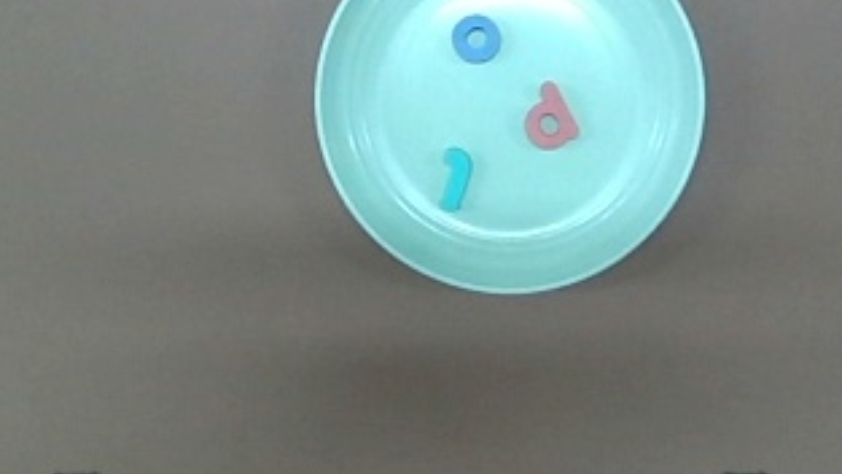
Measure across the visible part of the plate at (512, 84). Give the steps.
Real span ~ 19.6 cm
Edge pixels: (316, 99), (703, 99)
Span in pixels = 703 - 316 = 387 px
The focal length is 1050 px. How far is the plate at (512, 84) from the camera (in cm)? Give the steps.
Depth = focal length * real span / span in pixels = 1050 * 19.6 / 387 = 53.2 cm
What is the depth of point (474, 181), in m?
0.55
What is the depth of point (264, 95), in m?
0.55
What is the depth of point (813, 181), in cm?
55.5
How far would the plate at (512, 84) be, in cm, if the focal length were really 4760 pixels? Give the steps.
Depth = focal length * real span / span in pixels = 4760 * 19.6 / 387 = 241.1 cm
